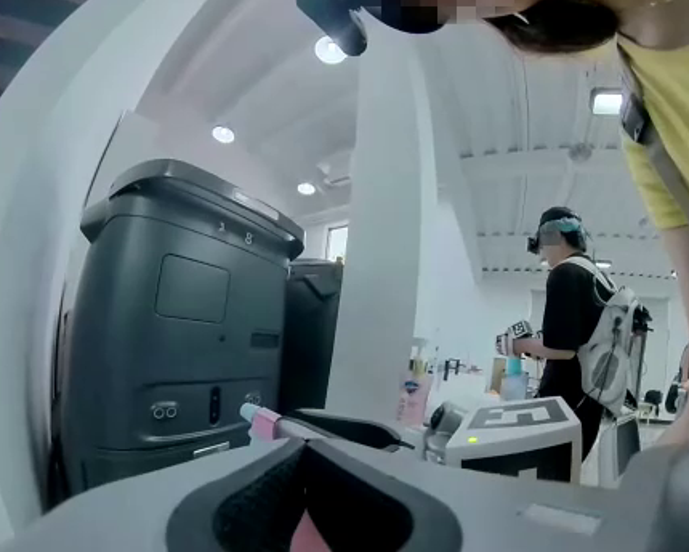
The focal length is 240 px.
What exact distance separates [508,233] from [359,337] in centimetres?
392.5

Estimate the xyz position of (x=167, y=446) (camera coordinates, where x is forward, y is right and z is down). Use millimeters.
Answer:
(317, -342, 327)

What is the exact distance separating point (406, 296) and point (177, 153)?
19.519 ft

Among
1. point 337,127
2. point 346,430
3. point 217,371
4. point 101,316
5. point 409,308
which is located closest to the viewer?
point 346,430

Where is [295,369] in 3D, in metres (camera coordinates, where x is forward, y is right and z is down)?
(0.869, -0.183, 0.360)

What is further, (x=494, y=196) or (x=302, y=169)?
(x=302, y=169)

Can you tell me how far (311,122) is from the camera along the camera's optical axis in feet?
15.541

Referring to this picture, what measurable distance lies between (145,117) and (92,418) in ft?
5.492

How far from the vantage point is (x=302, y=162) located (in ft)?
19.822

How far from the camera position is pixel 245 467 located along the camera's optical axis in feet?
0.197

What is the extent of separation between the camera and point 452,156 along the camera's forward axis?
2.034 meters

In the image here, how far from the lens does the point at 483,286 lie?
16.893 ft

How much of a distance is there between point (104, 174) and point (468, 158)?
2.885m

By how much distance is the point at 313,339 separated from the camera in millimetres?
885

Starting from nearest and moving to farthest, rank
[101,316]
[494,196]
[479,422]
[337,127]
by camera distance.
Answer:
[479,422], [101,316], [494,196], [337,127]

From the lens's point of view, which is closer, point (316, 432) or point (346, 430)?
point (316, 432)

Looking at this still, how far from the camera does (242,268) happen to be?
0.536 metres

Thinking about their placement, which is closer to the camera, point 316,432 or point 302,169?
point 316,432

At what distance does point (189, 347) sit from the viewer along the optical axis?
0.397m

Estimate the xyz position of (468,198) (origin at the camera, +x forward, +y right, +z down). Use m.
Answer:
(2.627, 1.371, -0.880)

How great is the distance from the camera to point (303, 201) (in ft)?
23.596

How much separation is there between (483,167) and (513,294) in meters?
3.818

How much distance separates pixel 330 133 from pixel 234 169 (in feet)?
8.010
